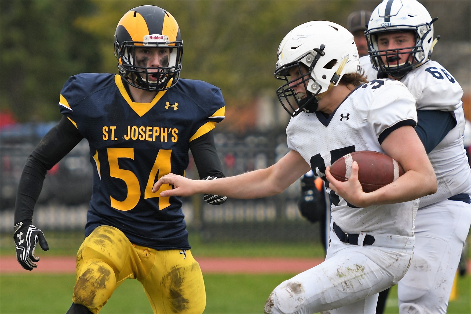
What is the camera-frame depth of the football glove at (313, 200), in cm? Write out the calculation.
Edge pixels: (311, 171), (311, 222)
Actual size across the view ≈ 25.3 cm
Apparent size = 222 - 171 = 51 px
Focal length ≈ 3330 px
Depth = focal length * actual size / apparent size = 3330 * 25.3 / 51 = 1651.9 cm
